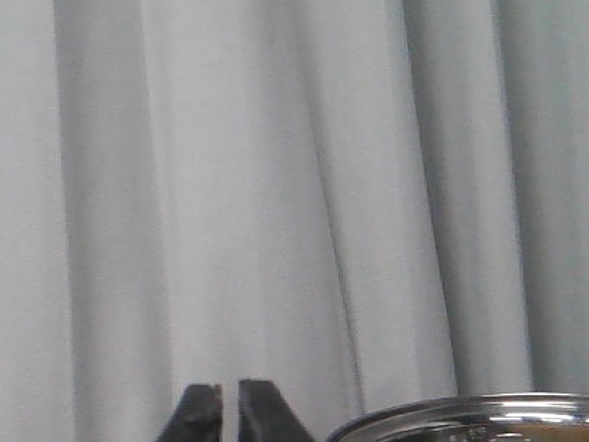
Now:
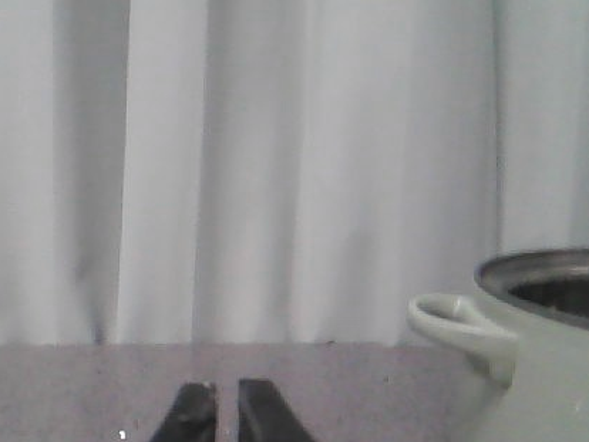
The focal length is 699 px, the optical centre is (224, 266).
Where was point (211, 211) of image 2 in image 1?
[86, 394]
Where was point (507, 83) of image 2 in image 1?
[339, 247]
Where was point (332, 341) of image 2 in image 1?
out of view
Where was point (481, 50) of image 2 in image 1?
[311, 224]
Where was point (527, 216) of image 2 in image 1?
[377, 362]
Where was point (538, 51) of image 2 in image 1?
[360, 219]
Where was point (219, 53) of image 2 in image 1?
[78, 247]
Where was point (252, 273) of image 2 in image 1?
out of view
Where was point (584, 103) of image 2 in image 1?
[404, 259]
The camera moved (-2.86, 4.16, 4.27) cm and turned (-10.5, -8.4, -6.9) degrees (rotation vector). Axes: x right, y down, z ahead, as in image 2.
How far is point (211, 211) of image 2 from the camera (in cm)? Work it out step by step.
Match in image 1: (86, 394)
Lens distortion: small
Corrected for the turn = (86, 394) rotated by (10.5, 8.4, 6.9) degrees = (185, 253)
Disparity in y = 253 - 211 = 42 px
Pixels from centre = 253 - 266 = -13 px
Depth = (focal length × move down - pixels from centre × move ahead) / disparity = (699 × 4.16 - (-13) × 4.27) / 42 = (2907.84 - (-55.51)) / 42 = 2963.35 / 42 = 70.6 cm
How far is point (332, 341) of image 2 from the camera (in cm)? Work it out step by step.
Match in image 1: out of view, so can't triangulate
Depth by eye ≈ 72.8 cm
